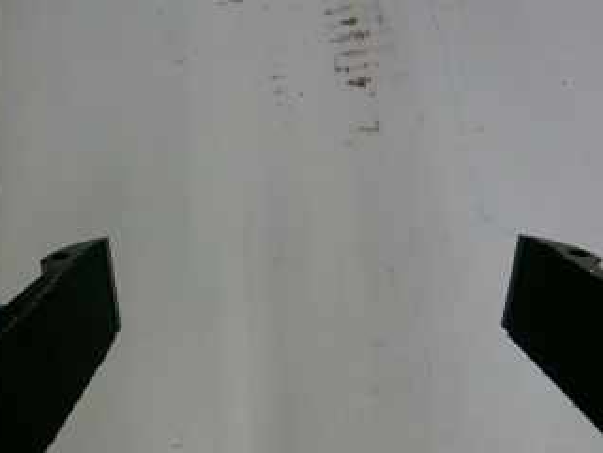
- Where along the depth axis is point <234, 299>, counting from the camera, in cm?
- The camera is separated from point <234, 299> by 24.2cm.
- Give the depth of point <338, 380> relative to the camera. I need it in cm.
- Relative to the camera, point <338, 380> sits at a depth of 24.1cm.
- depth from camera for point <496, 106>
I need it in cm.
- The camera depth at point <496, 106> is 28.6cm.
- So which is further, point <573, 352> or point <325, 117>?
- Between point <573, 352> and point <325, 117>, the object deeper in the scene is point <325, 117>.
